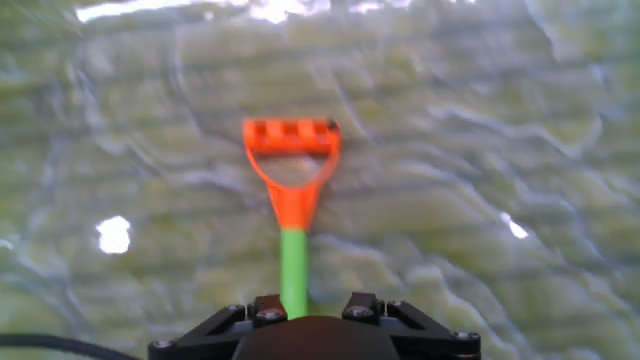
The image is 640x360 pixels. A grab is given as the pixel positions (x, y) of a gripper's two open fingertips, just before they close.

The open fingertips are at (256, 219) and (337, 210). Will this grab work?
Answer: Yes

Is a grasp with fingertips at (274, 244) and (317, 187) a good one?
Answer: No

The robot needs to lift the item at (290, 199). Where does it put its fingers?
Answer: [[261, 215], [328, 216]]

